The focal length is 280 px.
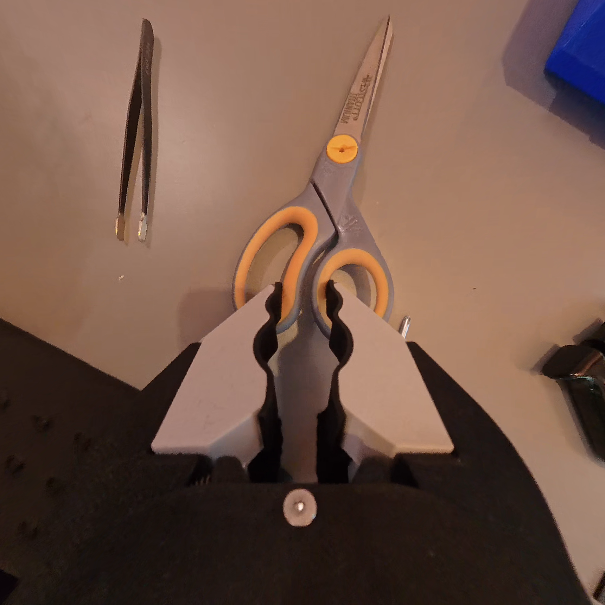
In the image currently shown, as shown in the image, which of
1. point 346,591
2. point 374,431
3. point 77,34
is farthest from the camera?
point 77,34

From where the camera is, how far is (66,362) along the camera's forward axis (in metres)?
0.151

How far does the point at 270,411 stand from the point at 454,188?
6.99 inches

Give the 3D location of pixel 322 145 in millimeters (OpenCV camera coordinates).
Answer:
(12, -94, 174)

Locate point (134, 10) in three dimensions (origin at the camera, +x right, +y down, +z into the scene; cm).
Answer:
(-9.6, -16.7, 17.0)

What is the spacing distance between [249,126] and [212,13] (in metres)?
0.068

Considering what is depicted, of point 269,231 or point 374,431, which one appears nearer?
point 374,431

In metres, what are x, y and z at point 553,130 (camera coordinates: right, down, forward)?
(0.160, -0.109, 0.184)

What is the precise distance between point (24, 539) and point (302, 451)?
5.52 inches

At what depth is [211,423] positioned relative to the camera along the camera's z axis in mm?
66

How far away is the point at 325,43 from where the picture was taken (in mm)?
176

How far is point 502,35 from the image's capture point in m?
0.184

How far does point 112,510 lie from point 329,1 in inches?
10.17

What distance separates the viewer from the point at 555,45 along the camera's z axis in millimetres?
180

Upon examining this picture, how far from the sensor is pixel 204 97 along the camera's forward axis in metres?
0.170

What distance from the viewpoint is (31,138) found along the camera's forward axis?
6.39 inches

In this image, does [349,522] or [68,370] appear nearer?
[349,522]

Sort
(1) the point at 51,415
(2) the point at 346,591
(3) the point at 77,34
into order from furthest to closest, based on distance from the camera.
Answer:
(3) the point at 77,34 → (1) the point at 51,415 → (2) the point at 346,591

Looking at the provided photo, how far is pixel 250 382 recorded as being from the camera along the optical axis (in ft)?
0.254

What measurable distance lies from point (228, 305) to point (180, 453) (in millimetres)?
111

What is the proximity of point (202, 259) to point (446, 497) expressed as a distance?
0.509 ft

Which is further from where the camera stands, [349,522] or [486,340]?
[486,340]

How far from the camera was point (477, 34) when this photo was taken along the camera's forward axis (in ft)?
0.600
